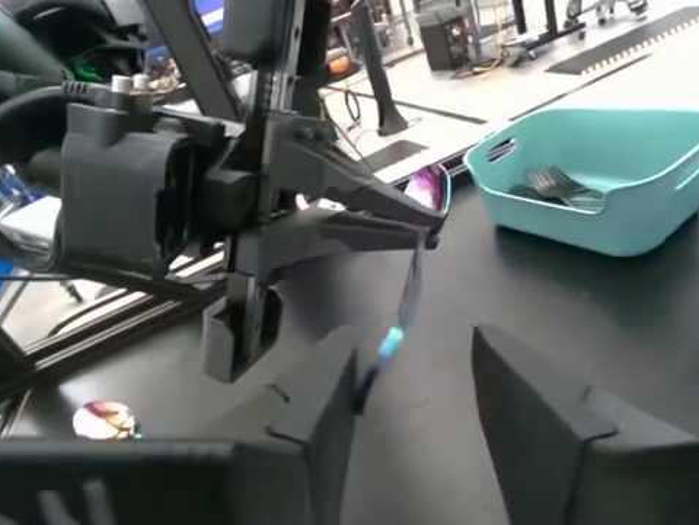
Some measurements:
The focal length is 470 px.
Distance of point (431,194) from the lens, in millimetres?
219
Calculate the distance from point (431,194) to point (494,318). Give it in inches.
8.4
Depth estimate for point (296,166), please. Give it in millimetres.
201
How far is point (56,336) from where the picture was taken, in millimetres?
623
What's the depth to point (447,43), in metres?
4.857
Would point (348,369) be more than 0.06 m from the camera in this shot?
Yes
